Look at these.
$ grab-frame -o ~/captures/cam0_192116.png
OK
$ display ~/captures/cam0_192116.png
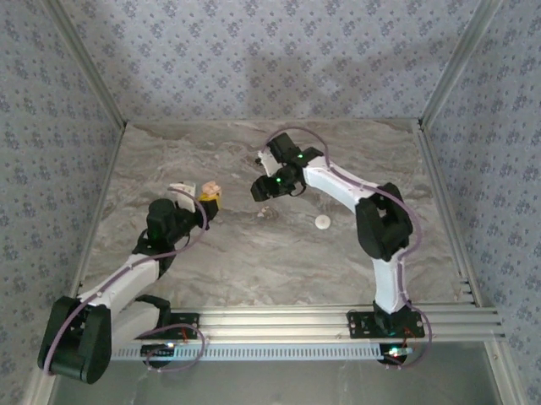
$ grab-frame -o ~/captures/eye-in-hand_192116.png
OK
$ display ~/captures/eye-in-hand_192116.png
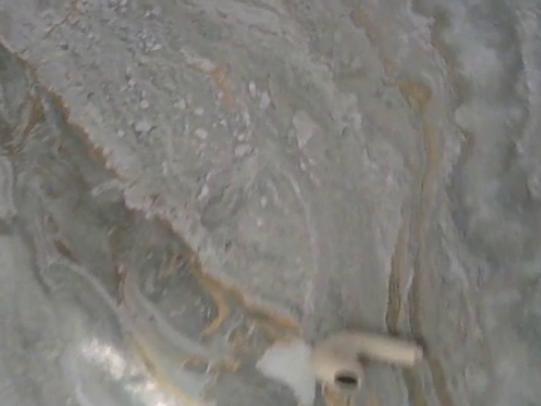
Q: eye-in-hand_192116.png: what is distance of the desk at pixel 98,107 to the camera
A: 21.0 cm
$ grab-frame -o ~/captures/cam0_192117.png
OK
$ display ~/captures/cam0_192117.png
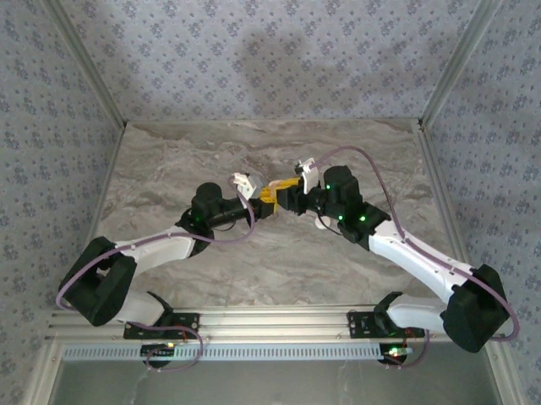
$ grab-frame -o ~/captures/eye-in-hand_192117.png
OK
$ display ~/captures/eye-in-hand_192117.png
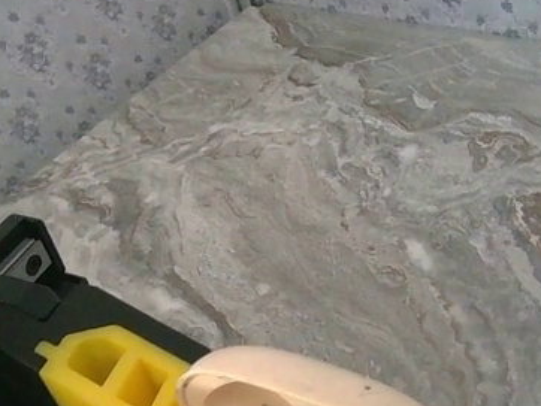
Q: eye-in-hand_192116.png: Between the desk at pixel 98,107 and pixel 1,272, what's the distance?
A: 7.8 cm
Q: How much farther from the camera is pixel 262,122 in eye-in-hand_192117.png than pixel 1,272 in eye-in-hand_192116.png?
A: 37.8 cm
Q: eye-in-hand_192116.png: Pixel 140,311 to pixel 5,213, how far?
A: 7.1 cm
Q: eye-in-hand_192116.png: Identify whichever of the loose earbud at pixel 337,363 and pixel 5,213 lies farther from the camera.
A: pixel 5,213
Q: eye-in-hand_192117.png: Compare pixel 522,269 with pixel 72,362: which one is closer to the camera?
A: pixel 72,362
